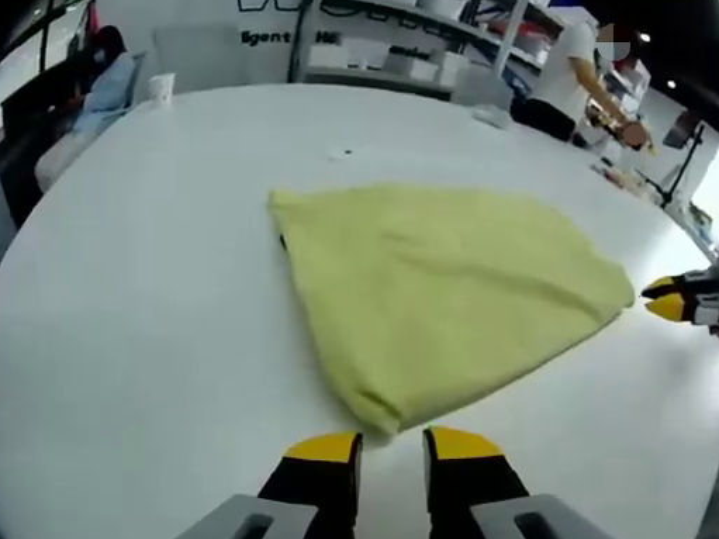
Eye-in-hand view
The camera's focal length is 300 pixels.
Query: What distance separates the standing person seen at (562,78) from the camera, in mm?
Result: Approximately 968 mm
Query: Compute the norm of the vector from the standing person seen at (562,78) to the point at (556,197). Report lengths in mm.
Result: Approximately 1141 mm
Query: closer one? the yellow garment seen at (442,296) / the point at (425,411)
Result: The point at (425,411)
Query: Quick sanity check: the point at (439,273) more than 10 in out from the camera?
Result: No
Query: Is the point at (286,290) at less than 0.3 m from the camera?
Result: Yes
